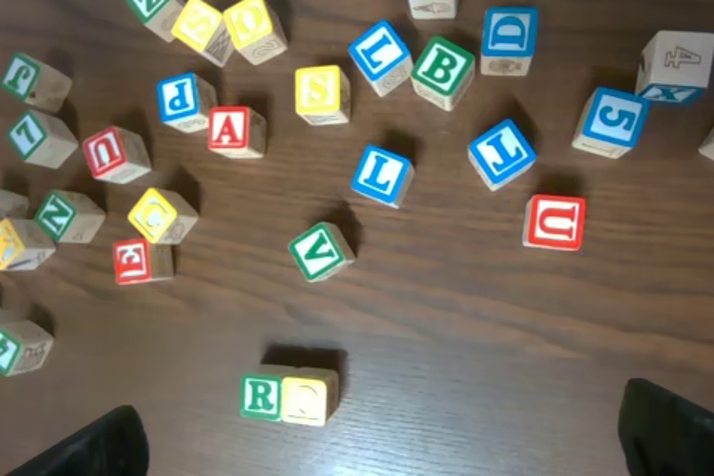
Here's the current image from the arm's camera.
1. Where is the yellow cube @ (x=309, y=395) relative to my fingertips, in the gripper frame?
0.038 m left, 0.140 m down, 0.176 m forward
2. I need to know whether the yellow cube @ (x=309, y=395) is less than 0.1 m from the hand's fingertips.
no
